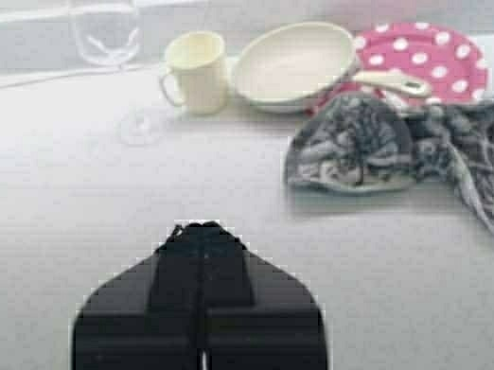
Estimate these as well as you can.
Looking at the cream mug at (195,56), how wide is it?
7.2 cm or so.
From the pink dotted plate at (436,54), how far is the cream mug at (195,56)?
They're about 29.1 cm apart.
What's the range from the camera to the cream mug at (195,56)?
Depth: 74.8 cm.
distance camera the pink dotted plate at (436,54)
It's 73.7 cm away.
